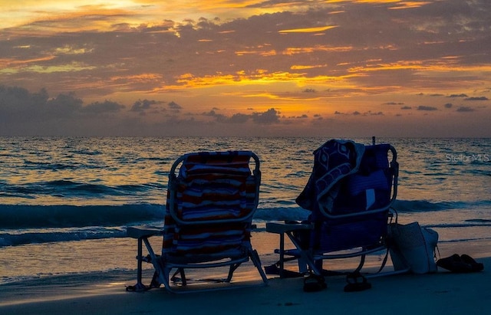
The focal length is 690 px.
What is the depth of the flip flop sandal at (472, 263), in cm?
618.8
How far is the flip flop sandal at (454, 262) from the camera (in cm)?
611.7
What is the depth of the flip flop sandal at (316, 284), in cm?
533.6
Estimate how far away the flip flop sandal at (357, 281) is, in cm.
528.9
